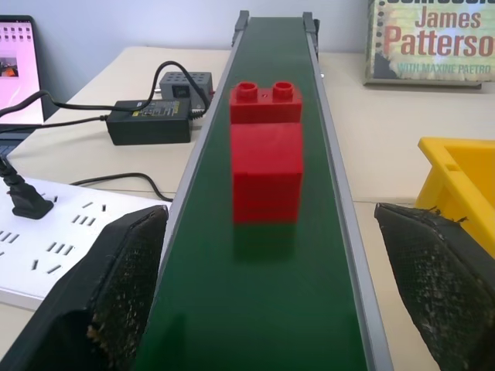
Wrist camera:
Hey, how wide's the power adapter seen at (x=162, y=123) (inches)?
1.7 inches

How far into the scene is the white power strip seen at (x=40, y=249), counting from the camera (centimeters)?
20.0 centimeters

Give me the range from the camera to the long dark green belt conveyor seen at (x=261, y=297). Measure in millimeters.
122 millimeters

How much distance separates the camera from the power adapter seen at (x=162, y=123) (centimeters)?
32.3 centimeters

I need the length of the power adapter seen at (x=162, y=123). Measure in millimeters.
86 millimeters

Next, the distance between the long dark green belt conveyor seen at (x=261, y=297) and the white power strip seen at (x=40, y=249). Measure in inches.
6.4 inches

